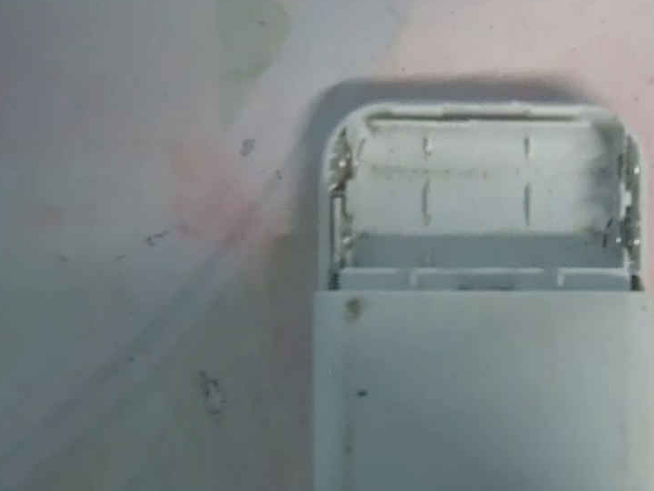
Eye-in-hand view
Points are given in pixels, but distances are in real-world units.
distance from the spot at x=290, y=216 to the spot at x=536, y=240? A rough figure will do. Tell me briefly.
Best guess: 0.04 m.

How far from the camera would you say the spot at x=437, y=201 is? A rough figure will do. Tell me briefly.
Estimated at 0.11 m.

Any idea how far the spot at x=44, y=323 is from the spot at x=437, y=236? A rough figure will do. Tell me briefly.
They're about 0.07 m apart.

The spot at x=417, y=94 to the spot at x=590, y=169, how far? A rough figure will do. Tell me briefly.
It comes to 0.03 m.

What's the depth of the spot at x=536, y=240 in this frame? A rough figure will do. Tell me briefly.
Approximately 0.10 m.

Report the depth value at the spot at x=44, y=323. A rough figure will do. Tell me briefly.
0.12 m or so.

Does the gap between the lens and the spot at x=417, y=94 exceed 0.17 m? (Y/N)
N

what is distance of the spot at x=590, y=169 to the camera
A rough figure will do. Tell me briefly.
About 0.10 m.

